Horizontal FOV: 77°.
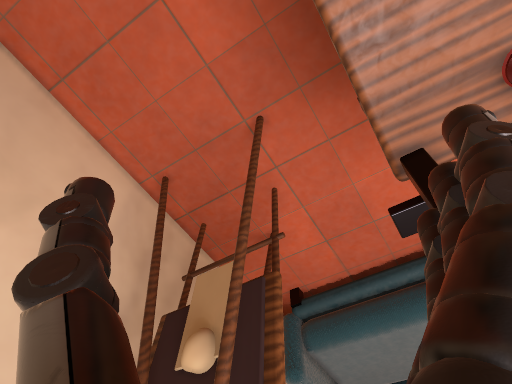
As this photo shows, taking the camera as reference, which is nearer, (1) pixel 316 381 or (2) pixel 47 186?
(2) pixel 47 186

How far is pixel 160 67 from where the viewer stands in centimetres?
141.4

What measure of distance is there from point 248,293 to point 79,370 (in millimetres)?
1008

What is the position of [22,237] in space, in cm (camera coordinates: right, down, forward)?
(-80.3, 15.6, 110.2)

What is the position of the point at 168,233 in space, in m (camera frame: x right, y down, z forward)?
(-0.492, 0.233, 1.801)

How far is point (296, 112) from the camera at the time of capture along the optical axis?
150.5 cm

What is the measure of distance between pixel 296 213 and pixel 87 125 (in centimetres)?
118.5

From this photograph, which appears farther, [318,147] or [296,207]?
[296,207]

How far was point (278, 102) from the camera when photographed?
4.860 ft

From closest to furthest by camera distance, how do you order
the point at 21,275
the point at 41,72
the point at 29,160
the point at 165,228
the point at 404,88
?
the point at 21,275 < the point at 404,88 < the point at 29,160 < the point at 41,72 < the point at 165,228

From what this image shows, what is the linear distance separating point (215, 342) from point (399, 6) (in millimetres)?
932

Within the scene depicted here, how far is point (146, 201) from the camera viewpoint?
1758mm

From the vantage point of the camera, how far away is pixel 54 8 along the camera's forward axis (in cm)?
130.0

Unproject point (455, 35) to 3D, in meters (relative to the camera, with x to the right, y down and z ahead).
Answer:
(0.363, -0.285, 0.584)

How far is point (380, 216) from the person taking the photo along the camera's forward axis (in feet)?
5.995

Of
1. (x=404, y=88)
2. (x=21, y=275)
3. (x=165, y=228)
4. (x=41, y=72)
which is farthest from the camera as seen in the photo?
(x=165, y=228)

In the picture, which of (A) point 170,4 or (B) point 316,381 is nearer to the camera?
(A) point 170,4

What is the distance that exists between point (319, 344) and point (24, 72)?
206.4 centimetres

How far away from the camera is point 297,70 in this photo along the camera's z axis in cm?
139.9

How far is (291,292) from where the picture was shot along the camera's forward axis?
2187mm

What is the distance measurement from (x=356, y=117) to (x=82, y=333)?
157.1 centimetres

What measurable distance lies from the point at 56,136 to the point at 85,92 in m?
0.246

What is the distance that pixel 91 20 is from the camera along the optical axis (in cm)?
132.0
